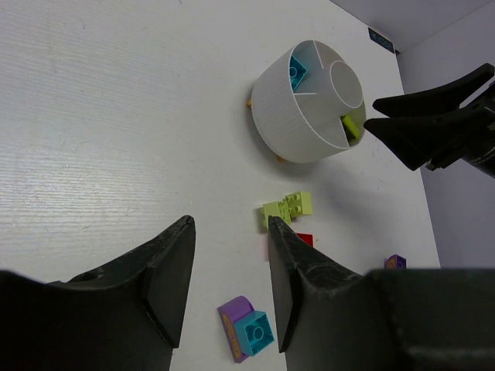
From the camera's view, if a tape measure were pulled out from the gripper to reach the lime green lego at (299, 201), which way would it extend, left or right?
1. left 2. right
2
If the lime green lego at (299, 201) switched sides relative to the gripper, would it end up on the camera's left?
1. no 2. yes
2
